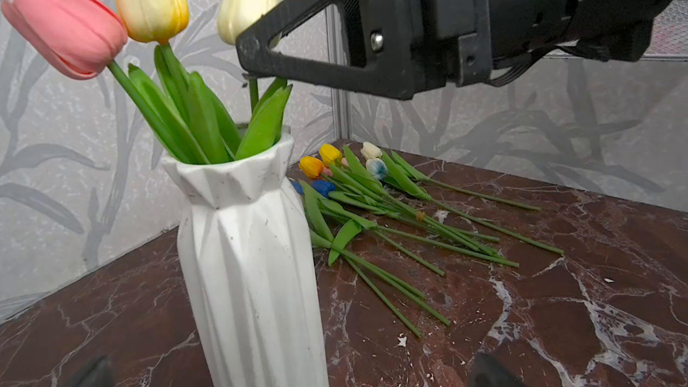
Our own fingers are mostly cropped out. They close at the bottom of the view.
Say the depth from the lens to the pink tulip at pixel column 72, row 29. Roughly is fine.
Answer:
about 15 centimeters
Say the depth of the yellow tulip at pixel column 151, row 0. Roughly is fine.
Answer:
about 16 centimeters
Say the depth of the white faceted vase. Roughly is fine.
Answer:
about 19 centimeters
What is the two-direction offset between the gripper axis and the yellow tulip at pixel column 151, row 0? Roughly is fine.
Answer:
6 centimeters left, 8 centimeters up
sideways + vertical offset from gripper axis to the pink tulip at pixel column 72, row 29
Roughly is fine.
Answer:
9 centimeters left, 7 centimeters up
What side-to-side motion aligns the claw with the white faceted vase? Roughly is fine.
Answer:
2 centimeters left
